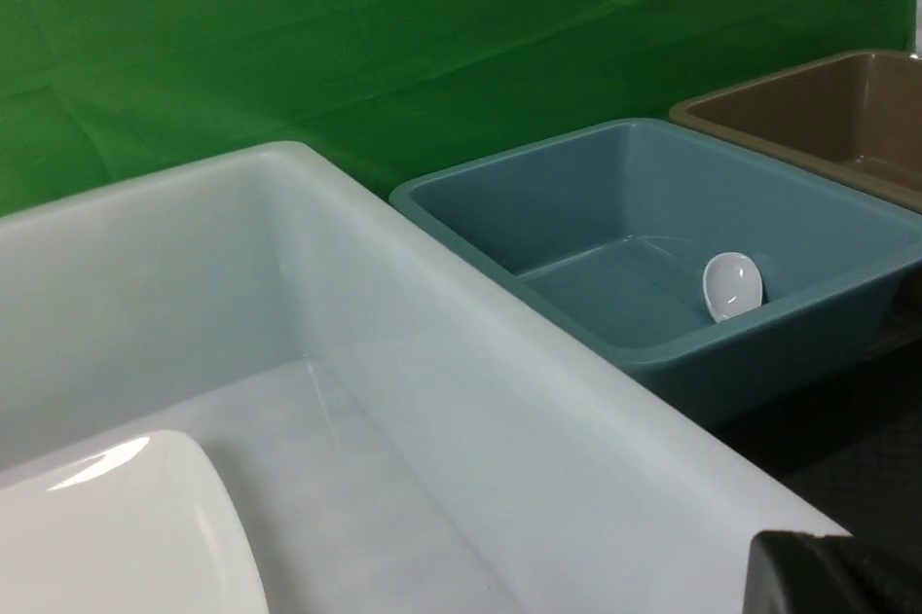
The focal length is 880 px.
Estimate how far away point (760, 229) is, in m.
0.599
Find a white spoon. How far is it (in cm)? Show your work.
Position in the image: (730, 273)
Endpoints: (703, 293), (759, 274)
Size in the image = sqrt((759 - 703)^2 + (293 - 274)^2) = 59 px
Actual size: about 3.9 cm
Distance = focal length * actual size / size in the image = 880 * 3.9 / 59 = 58.2 cm
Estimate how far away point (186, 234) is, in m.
0.550
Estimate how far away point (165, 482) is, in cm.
51.8
